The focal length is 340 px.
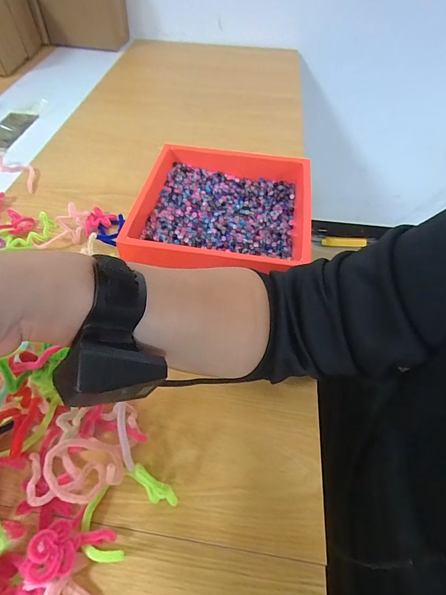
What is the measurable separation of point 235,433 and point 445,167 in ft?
5.032

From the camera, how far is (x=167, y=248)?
400 millimetres

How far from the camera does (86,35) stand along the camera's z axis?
992 mm

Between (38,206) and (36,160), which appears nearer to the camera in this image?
(38,206)

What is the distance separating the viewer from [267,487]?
30.9 cm

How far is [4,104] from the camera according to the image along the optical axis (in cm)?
73.3

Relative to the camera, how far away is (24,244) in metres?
0.464

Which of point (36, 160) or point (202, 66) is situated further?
point (202, 66)

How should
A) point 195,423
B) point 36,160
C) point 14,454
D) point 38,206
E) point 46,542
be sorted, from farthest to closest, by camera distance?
point 36,160
point 38,206
point 195,423
point 14,454
point 46,542

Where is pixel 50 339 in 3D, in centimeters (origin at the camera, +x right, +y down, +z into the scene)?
(-11.0, 2.7, 21.3)

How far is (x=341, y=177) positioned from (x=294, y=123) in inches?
31.13

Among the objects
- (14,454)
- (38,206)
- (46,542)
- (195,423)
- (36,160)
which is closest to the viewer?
(46,542)

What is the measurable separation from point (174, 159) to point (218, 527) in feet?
1.643

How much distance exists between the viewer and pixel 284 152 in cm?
69.2

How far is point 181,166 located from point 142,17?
83.5 centimetres

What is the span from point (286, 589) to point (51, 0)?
131.1cm

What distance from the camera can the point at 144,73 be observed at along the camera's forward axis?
83.4 cm

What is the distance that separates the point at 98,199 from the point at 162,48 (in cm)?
69.9

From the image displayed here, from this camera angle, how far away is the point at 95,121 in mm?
681

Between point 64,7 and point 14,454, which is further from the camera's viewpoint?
point 64,7

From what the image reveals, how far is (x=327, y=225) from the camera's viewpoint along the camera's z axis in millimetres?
1707

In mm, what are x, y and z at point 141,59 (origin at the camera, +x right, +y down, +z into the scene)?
(-218, -637, 877)

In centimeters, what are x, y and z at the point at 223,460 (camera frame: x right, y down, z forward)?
(0.0, 15.0, 32.0)
